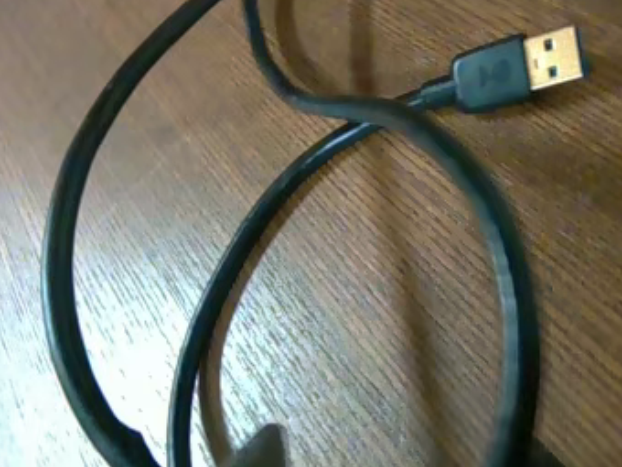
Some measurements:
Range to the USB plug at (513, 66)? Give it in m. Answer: 0.141 metres
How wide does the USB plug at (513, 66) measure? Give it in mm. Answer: 15 millimetres
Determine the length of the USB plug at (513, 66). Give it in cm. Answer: 3.1 centimetres
